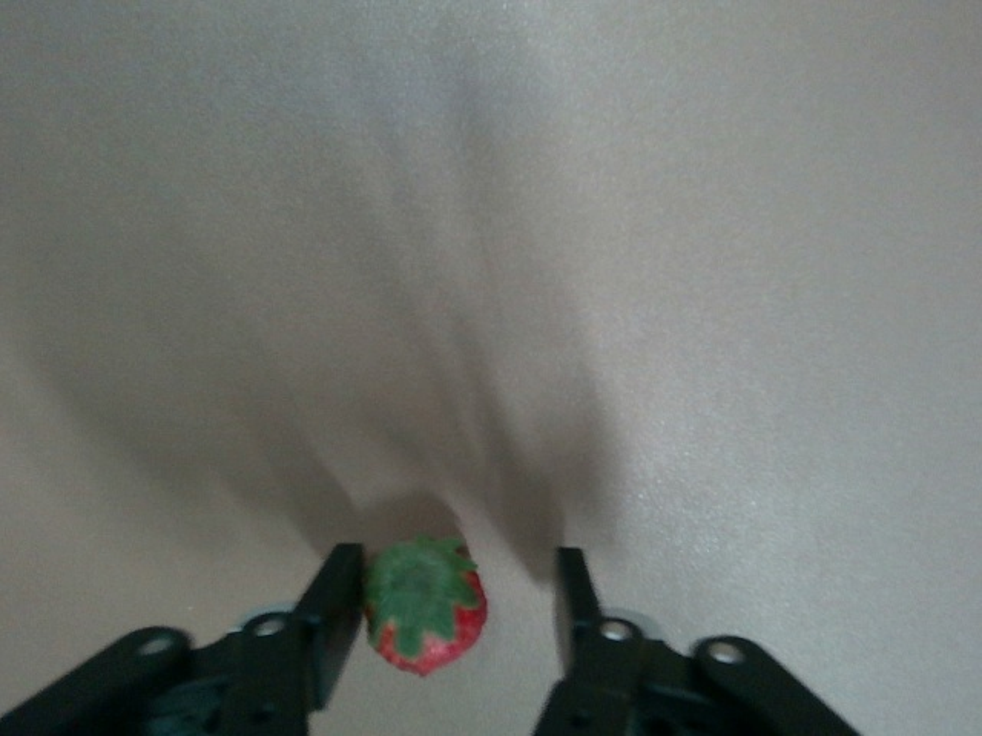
<question>How far is the berry from where the picture was taken? (in millimetres)</question>
<answer>138</answer>
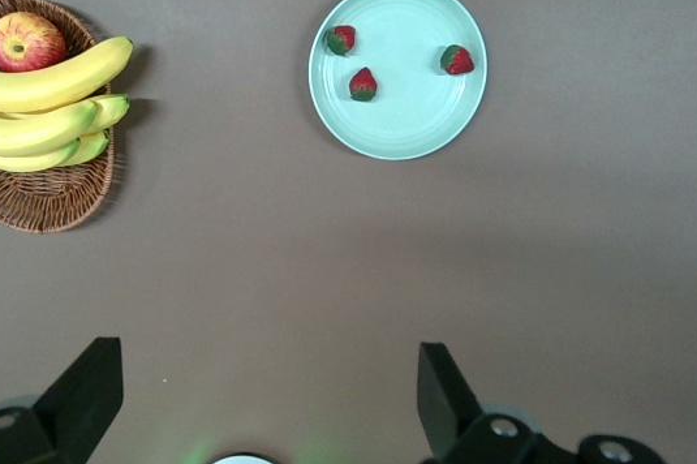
<question>How far is the pale mint-green plate from where the picture was taken? (in millimetres)</question>
<answer>593</answer>
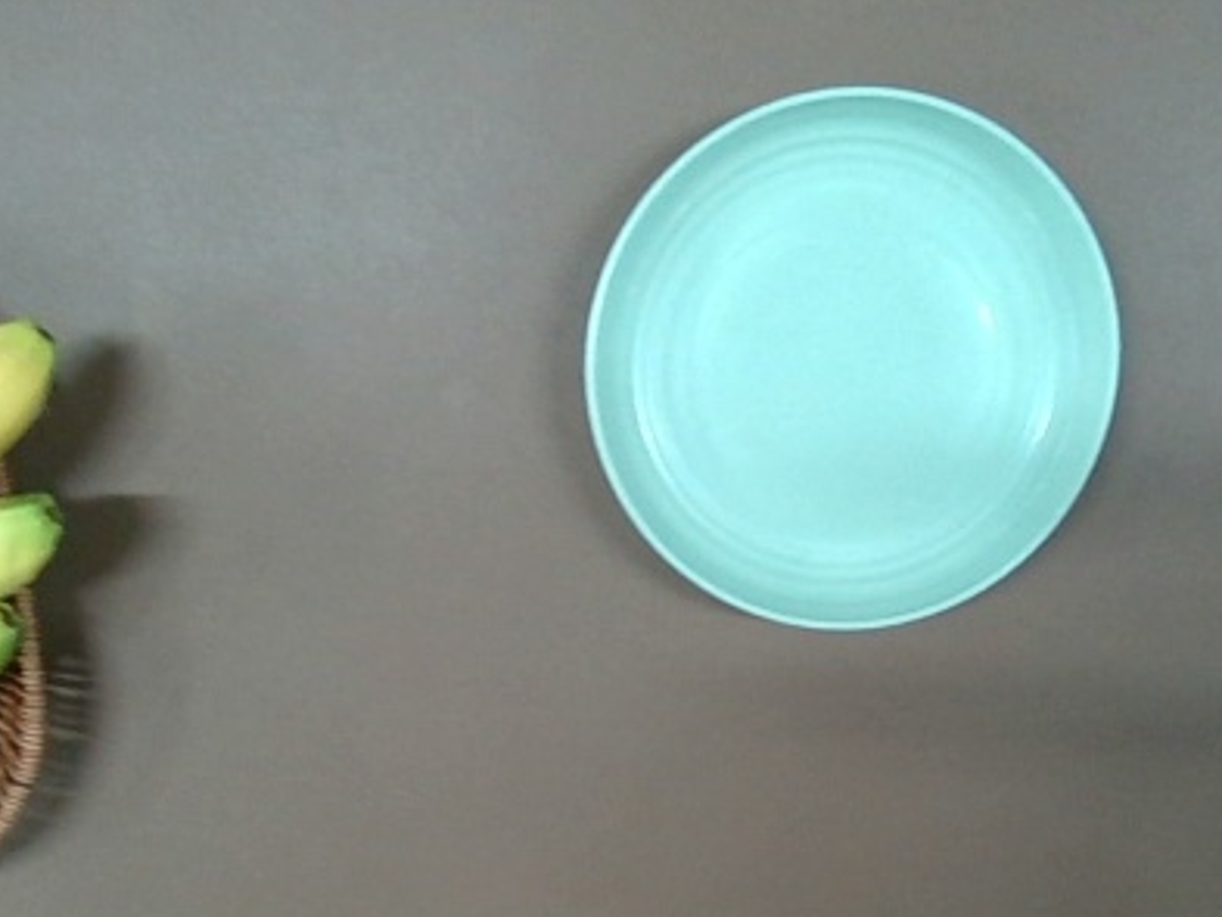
<question>How far is the mint-green plate from where the picture was taken? (in millimetres)</question>
<answer>467</answer>
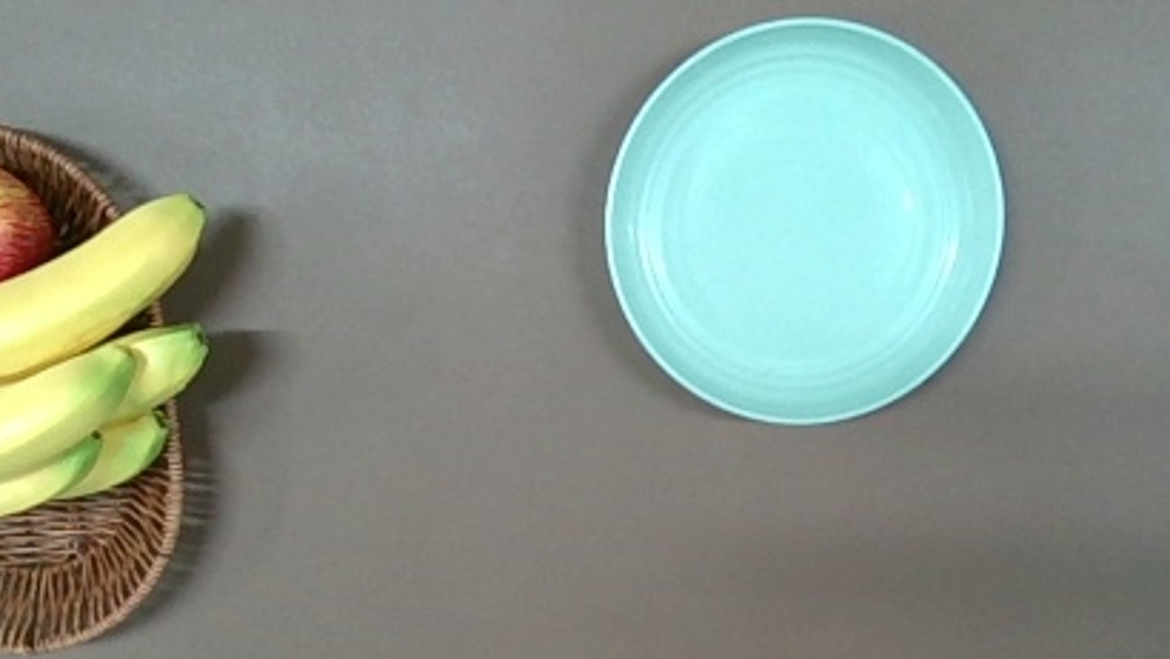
<question>How far is the pale mint plate from where the picture was taken? (in millimetres)</question>
<answer>569</answer>
